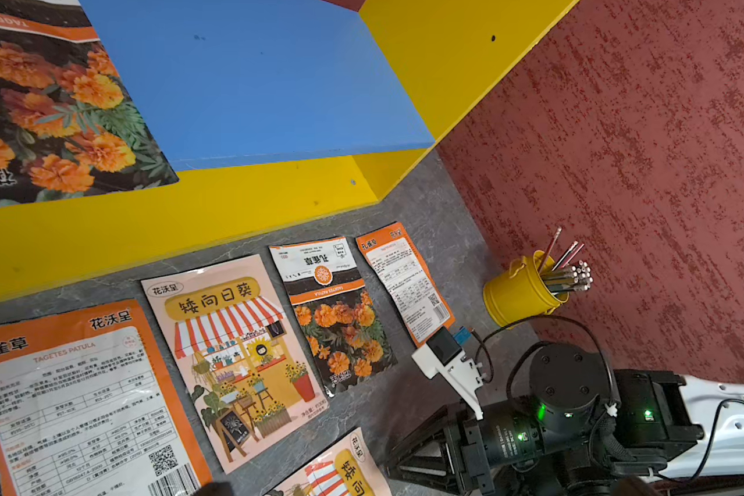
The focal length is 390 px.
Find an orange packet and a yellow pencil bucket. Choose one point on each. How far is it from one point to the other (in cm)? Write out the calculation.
Orange packet: pixel (67, 378), depth ≈ 28.3 cm
Yellow pencil bucket: pixel (516, 296), depth ≈ 66.5 cm
Offset across the image ≈ 41.9 cm
Depth offset = 66.5 − 28.3 = 38.2 cm
Straight-line distance = √(offset across the image² + depth offset²) = √(41.9² + 38.2²) = 56.7 cm
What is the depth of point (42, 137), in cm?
20.8
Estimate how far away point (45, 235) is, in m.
0.305
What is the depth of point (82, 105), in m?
0.229
